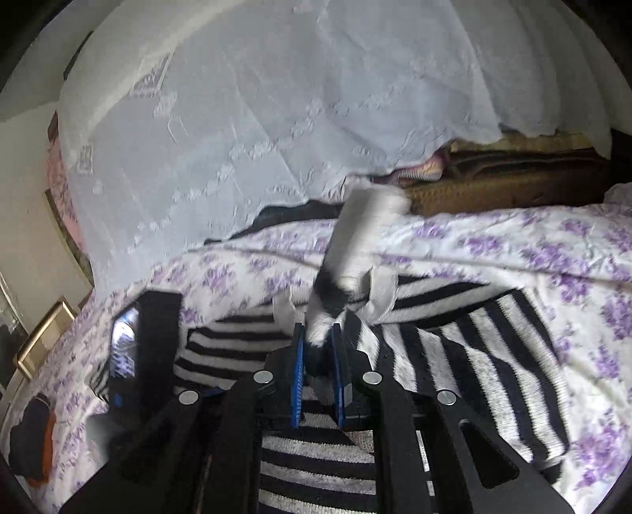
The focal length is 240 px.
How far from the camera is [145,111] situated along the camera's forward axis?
44.3 centimetres

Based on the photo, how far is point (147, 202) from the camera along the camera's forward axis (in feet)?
1.98

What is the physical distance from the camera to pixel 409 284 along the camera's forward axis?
0.821ft

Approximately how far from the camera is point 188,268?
1.658 feet

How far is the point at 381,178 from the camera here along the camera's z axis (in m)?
0.47

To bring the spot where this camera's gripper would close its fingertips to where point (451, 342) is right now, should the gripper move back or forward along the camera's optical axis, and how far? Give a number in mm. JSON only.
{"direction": "forward", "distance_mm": 50}

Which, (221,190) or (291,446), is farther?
(221,190)

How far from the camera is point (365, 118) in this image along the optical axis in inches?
15.49

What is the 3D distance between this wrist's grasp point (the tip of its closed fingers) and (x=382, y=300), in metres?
0.14

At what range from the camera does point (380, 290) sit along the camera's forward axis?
0.26 metres

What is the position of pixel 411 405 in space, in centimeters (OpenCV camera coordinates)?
(2.8, 4.1, 6.1)

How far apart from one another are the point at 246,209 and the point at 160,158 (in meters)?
0.31

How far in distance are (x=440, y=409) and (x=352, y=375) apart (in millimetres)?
33

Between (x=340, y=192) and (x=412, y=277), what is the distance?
0.32 metres

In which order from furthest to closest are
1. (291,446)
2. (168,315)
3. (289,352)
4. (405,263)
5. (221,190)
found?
(221,190) → (405,263) → (291,446) → (168,315) → (289,352)

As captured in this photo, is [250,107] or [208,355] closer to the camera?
[208,355]

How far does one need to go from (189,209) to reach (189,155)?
15.7 centimetres

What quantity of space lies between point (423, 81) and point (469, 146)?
0.504 feet

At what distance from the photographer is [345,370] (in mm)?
81

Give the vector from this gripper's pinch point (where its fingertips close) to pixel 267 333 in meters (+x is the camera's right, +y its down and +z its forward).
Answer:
(-0.062, 0.043, 0.158)

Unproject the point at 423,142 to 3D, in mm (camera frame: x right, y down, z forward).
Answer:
(200, -239, 384)

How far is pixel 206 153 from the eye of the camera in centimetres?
51.5

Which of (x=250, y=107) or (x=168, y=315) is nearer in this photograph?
(x=168, y=315)

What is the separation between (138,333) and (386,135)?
47.2 cm

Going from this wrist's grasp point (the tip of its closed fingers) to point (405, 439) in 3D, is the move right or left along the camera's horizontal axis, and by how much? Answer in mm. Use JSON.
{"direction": "right", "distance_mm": 21}

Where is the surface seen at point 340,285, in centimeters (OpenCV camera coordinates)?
(0.9, 0.7, 9.9)

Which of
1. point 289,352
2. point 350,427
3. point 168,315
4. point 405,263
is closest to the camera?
point 350,427
